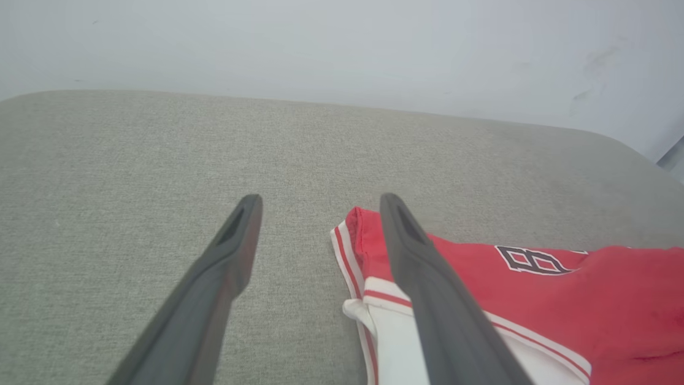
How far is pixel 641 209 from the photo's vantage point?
1.273 ft

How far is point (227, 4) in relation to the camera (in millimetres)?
487

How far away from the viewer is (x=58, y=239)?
8.36 inches

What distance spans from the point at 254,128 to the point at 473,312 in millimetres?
351

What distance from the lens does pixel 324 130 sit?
1.287ft

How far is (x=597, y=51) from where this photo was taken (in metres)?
0.663

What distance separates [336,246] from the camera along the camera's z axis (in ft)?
0.827

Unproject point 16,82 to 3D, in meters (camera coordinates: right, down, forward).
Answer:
(-0.610, -0.205, 0.505)

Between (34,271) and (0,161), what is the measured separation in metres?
0.158

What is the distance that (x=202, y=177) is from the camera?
0.934 feet

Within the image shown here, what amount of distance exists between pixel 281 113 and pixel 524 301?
13.85 inches

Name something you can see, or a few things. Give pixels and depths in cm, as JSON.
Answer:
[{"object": "garment", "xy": [554, 301], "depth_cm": 23.7}]

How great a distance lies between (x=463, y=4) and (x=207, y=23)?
1.548ft

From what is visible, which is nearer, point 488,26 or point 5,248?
point 5,248

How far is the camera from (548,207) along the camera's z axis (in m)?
0.348

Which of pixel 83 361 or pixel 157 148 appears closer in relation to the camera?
pixel 83 361

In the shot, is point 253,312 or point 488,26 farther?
point 488,26

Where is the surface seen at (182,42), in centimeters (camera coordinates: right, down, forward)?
(-28.6, -27.0, 51.3)
